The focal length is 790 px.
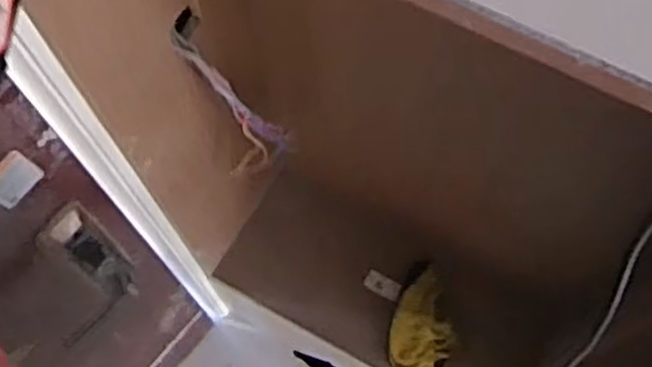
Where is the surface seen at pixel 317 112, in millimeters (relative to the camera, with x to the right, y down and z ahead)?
(-18, -144, 1589)

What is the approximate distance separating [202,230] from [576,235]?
744 mm

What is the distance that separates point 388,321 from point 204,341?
0.702m

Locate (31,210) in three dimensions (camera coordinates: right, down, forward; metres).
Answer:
(-0.399, 0.037, 1.078)

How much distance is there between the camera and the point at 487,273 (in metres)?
1.560

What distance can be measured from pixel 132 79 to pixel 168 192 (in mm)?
422

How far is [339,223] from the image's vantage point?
1792 mm

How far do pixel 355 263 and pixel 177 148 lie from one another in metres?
0.612

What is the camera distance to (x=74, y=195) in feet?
3.624

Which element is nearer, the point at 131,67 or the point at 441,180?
the point at 131,67

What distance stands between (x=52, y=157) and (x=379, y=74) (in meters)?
0.651

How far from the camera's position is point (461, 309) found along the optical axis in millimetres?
1647

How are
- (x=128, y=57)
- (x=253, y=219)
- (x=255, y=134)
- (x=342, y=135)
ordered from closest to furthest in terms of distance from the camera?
(x=128, y=57) < (x=255, y=134) < (x=342, y=135) < (x=253, y=219)

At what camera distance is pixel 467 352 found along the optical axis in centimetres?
167.3

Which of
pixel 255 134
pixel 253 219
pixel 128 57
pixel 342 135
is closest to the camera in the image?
pixel 128 57

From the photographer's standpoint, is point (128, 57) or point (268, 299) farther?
point (268, 299)

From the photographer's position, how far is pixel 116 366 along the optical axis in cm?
173.0

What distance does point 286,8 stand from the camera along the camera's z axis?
3.995 ft

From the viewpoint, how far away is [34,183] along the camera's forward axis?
98.9 centimetres

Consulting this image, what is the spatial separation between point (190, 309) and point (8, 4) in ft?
5.463

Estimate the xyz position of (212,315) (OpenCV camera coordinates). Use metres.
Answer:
(-0.319, 0.370, 2.236)

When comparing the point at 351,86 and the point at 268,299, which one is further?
the point at 268,299

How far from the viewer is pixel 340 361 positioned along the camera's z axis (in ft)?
6.018
